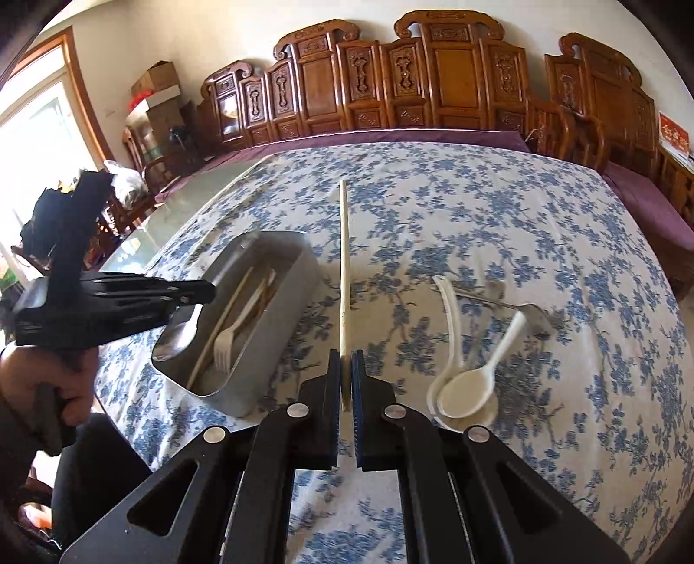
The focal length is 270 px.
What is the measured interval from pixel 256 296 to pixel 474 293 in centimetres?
24.5

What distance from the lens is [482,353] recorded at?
0.697 ft

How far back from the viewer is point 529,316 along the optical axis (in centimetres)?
21.5

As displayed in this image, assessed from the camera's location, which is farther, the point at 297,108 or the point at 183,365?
the point at 297,108

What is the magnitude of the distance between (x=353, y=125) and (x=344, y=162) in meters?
0.83

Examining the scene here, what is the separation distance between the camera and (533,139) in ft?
2.39

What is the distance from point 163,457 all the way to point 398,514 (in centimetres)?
23.5

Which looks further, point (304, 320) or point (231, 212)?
point (231, 212)

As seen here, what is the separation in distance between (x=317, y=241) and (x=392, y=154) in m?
0.34

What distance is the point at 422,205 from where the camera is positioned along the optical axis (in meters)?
0.38

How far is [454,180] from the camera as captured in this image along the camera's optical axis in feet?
1.39

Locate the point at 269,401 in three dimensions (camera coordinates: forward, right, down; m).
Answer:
(0.224, -0.070, 0.100)

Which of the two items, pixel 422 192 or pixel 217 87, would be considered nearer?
pixel 422 192

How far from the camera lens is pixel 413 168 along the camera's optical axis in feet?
1.57

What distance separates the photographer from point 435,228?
340mm

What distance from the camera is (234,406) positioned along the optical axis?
20.1cm

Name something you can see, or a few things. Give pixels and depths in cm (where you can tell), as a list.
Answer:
- desk [541,208]: 33.0 cm
- bright window [31,143]
- pale wall [226,39]

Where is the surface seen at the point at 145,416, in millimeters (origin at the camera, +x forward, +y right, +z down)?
(227, -240, 148)
